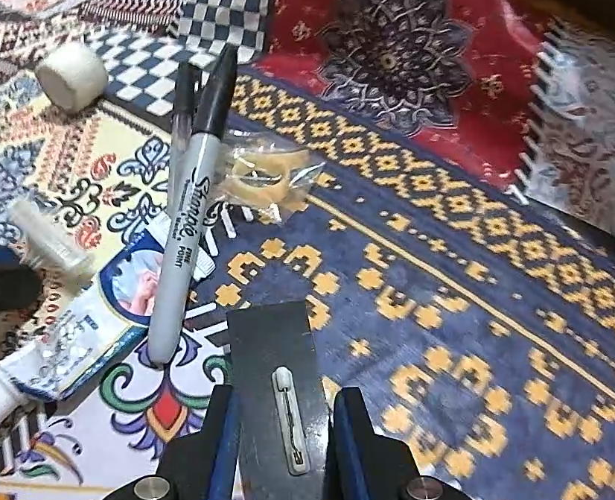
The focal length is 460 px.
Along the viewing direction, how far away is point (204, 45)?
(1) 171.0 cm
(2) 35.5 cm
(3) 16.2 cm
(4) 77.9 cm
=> 2
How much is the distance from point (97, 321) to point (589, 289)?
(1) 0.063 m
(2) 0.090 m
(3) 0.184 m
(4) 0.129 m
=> 3
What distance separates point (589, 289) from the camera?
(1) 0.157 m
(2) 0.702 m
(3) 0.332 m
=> 1
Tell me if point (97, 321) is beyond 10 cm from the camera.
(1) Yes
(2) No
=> 1
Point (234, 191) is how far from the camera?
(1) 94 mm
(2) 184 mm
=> 2
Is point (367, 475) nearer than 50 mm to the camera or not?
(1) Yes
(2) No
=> 2
